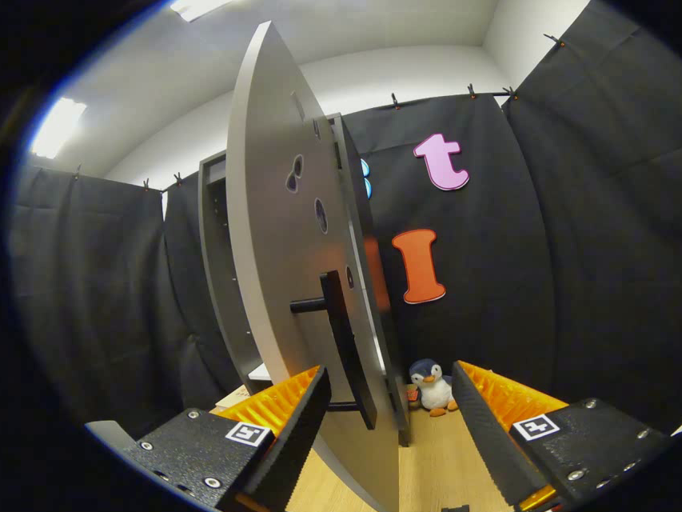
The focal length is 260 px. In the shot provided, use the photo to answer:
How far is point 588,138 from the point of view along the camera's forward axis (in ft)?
1.53

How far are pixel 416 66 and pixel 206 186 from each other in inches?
57.44

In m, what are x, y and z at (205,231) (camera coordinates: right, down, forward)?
(-0.327, -0.066, 0.568)

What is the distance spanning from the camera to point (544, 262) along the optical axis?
752 millimetres

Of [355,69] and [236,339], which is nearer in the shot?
[236,339]

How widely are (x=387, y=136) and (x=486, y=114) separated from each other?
453mm

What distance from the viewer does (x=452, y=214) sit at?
34.32 inches

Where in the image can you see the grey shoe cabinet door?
(267, 225)

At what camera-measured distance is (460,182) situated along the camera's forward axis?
0.86 metres

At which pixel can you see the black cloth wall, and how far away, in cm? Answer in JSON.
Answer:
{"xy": [588, 265], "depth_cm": 59.6}

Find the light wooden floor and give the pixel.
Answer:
(439, 466)

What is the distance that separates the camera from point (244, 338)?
609 mm

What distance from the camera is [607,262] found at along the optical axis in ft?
1.67

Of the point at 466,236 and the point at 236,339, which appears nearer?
the point at 236,339

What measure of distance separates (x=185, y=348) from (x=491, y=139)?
1.82 metres

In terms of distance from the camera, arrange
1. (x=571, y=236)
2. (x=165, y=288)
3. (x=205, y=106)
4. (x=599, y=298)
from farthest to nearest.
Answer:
(x=205, y=106)
(x=165, y=288)
(x=571, y=236)
(x=599, y=298)

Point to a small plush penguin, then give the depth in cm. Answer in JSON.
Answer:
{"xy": [433, 389], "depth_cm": 61.6}

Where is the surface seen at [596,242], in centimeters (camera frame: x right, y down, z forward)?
(82.2, -5.9, 54.7)

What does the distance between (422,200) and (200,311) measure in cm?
120.2

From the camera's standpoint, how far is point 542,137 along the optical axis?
26.73 inches

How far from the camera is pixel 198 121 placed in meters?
1.52
